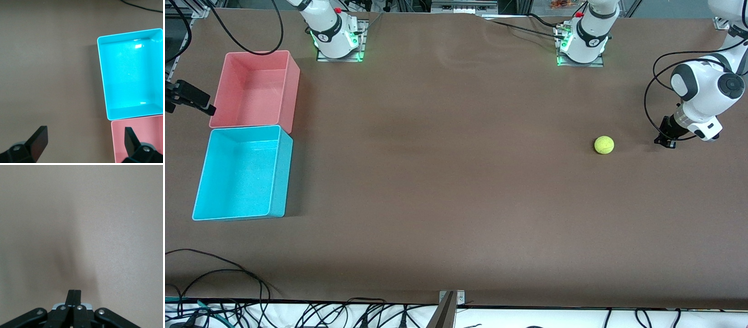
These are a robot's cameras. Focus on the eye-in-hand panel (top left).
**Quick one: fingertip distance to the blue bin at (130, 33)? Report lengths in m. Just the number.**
0.410

